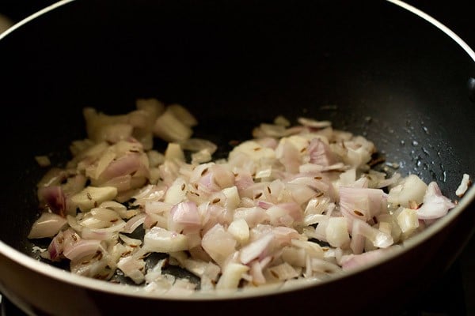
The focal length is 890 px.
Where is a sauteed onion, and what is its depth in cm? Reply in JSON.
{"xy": [225, 203], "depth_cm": 32.4}
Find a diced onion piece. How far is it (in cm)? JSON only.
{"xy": [93, 197], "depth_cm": 33.8}
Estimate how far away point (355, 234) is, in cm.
31.3
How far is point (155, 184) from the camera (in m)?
0.349
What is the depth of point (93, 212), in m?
0.333
